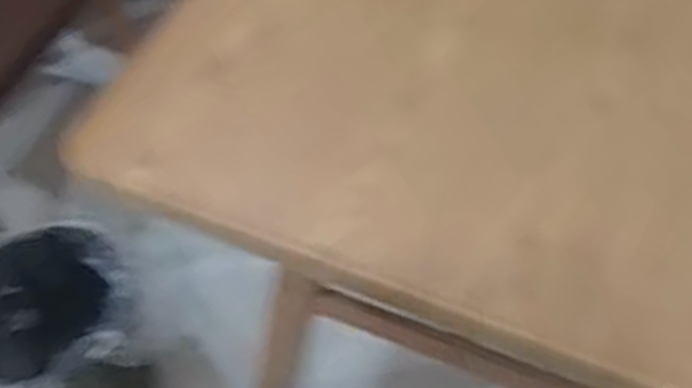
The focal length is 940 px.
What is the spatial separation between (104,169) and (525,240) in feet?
1.204

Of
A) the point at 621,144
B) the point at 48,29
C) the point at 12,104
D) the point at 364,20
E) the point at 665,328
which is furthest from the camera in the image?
the point at 12,104

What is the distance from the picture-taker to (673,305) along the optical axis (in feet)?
2.397

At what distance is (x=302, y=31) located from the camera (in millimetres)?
921

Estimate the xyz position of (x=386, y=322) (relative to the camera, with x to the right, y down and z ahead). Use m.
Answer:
(0.049, 0.149, 1.110)

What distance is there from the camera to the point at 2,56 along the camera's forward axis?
130.6 cm

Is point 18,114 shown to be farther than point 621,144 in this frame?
Yes

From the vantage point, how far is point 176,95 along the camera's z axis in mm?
885

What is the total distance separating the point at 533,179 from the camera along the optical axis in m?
0.808

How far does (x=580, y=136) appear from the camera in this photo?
0.825 metres

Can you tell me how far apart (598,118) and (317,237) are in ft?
0.905

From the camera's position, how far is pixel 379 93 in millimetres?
867

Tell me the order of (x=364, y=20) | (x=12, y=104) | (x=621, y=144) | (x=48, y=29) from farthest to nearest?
1. (x=12, y=104)
2. (x=48, y=29)
3. (x=364, y=20)
4. (x=621, y=144)

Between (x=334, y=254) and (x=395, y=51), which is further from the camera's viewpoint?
(x=395, y=51)

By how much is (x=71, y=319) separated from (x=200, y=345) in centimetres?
21.9

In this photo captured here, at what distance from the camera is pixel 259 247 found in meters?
0.815

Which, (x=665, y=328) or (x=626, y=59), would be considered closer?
(x=665, y=328)

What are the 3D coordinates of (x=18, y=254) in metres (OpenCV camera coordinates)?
(-0.439, 0.080, 1.347)

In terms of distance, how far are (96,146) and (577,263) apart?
432 millimetres

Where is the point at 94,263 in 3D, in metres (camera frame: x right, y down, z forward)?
(-0.342, 0.094, 1.360)

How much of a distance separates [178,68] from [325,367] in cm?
68.5

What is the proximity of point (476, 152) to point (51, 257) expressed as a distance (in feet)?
2.443

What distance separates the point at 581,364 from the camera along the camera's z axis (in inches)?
29.08
